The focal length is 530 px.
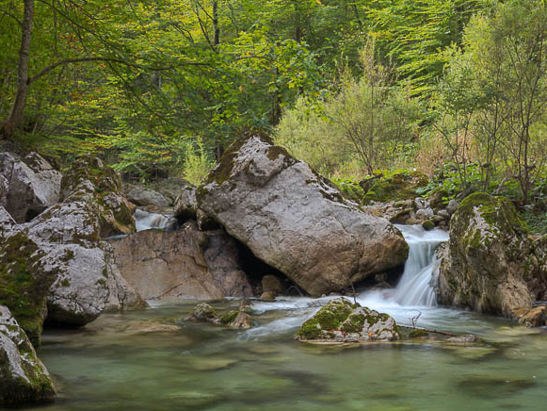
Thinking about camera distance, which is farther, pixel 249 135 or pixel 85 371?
pixel 249 135

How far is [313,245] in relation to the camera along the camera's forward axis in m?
9.92

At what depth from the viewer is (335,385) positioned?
467 centimetres

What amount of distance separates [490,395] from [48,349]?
4.55 m

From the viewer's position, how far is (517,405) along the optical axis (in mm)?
4020

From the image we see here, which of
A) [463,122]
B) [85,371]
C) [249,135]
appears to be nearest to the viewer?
[85,371]

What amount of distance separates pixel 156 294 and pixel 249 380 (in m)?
5.69

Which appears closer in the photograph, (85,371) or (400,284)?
(85,371)

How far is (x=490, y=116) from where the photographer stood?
13.3 meters

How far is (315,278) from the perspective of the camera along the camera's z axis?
32.7 feet

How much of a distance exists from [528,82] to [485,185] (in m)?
2.71

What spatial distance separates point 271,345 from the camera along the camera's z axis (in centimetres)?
640

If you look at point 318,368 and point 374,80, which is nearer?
point 318,368

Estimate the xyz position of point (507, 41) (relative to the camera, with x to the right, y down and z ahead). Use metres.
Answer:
(5.41, -3.77, 11.95)

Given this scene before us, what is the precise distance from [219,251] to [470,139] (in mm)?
8390

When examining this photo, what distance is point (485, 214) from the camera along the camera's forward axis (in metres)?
8.55

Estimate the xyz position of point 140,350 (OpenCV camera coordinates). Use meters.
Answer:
(-1.52, 1.66, 6.07)

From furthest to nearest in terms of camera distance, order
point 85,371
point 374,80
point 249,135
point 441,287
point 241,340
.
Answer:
1. point 374,80
2. point 249,135
3. point 441,287
4. point 241,340
5. point 85,371

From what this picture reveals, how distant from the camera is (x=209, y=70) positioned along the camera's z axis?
8.89 m

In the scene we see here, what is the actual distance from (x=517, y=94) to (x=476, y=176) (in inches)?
107

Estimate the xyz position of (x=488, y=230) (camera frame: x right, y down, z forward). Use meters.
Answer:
(3.47, 0.40, 8.32)

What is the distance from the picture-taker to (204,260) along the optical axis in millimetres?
11082

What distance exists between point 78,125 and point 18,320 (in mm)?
16586
